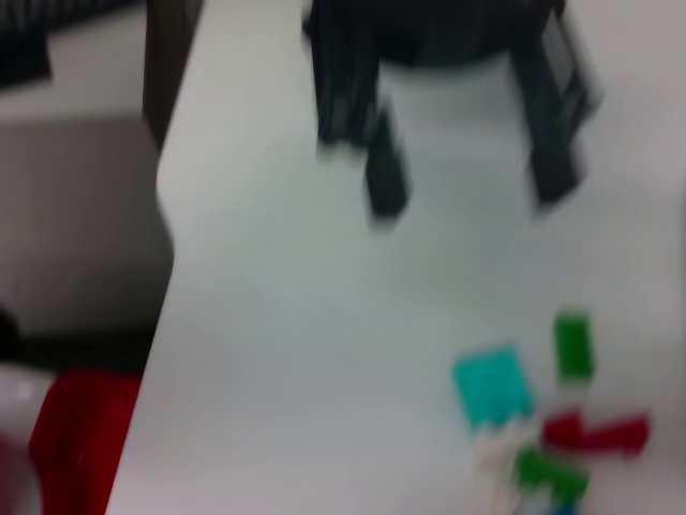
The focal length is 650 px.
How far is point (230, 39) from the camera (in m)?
0.462
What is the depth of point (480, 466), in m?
0.320
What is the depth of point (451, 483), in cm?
32.3
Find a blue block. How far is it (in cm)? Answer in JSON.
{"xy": [489, 378], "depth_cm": 34.6}
